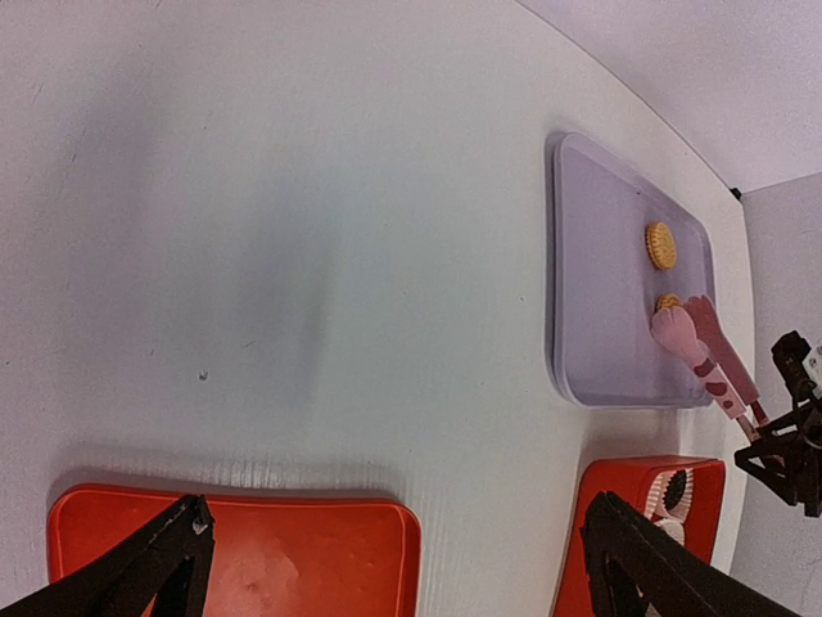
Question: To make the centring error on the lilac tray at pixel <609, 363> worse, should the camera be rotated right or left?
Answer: left

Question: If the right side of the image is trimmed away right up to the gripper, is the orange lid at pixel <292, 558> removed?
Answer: no

